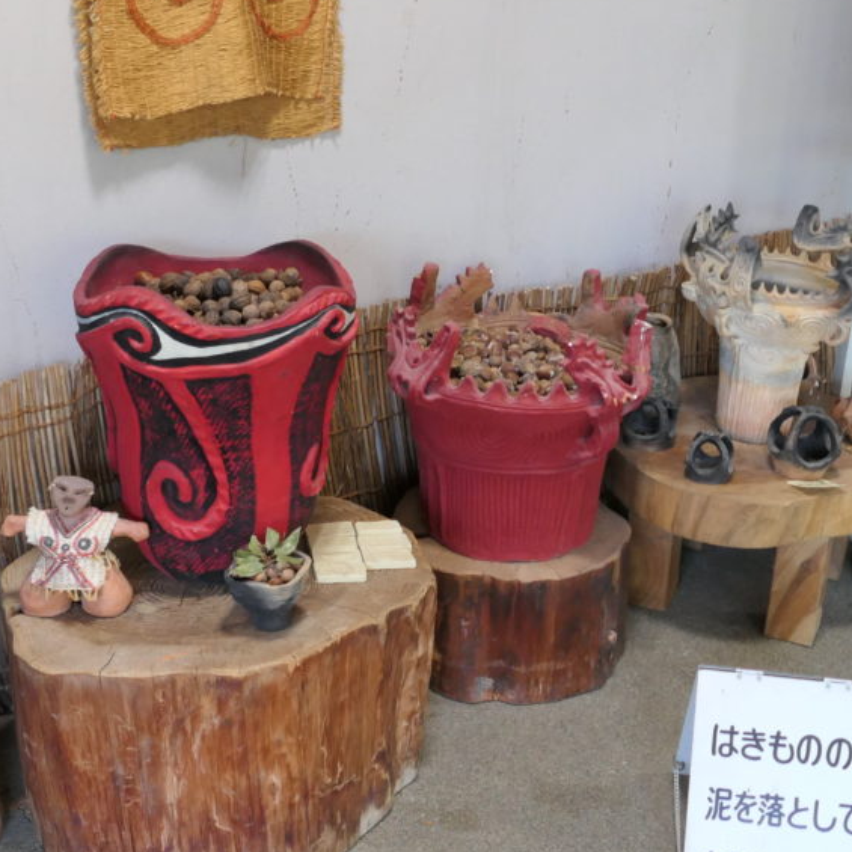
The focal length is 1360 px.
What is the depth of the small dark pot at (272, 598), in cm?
188.4
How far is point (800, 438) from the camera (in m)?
2.486
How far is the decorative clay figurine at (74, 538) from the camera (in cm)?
191.3
